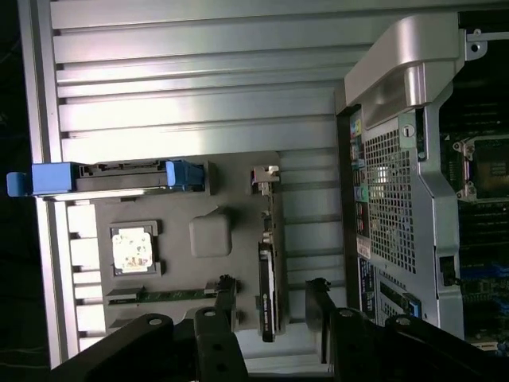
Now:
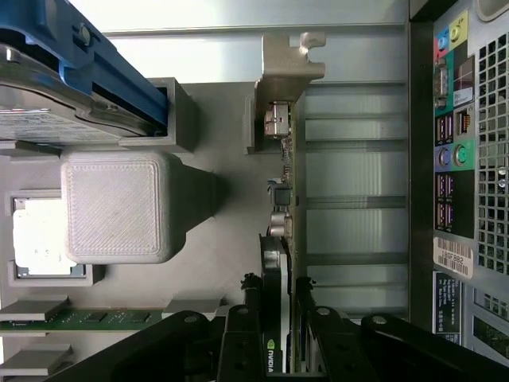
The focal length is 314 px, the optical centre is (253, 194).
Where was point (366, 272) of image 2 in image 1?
[321, 260]
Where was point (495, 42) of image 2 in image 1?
[371, 140]
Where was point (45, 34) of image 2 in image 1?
[185, 181]
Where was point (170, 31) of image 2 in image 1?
[197, 122]
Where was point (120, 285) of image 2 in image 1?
[175, 276]
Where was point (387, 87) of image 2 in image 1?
[327, 150]
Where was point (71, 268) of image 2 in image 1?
[148, 267]
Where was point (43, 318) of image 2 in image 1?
[135, 297]
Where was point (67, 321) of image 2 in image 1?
[148, 298]
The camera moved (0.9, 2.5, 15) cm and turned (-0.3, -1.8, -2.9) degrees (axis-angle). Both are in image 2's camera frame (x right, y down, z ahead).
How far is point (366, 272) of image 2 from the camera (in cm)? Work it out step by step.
Match in image 1: (321, 260)
Lens distortion: small
Corrected for the turn = (321, 260) rotated by (0.3, 1.8, 2.9) degrees = (328, 262)
Parallax in x = 328 - 366 = -38 px
Pixels from centre = 328 - 253 = 75 px
Depth = (focal length * move right - pixels from centre * move ahead) / parallax = (314 * 0.9 - 75 * 15) / (-38) = (282.6 - 1125) / (-38) = -842.4 / (-38) = 22.2 cm
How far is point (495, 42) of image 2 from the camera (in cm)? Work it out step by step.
Match in image 1: (371, 140)
Lens distortion: small
Corrected for the turn = (371, 140) rotated by (0.3, 1.8, 2.9) degrees = (385, 144)
Parallax in x = 385 - 495 = -110 px
Pixels from centre = 385 - 253 = 132 px
Depth = (focal length * move right - pixels from centre * move ahead) / parallax = (314 * 0.9 - 132 * 15) / (-110) = (282.6 - 1980) / (-110) = -1697.4 / (-110) = 15.4 cm
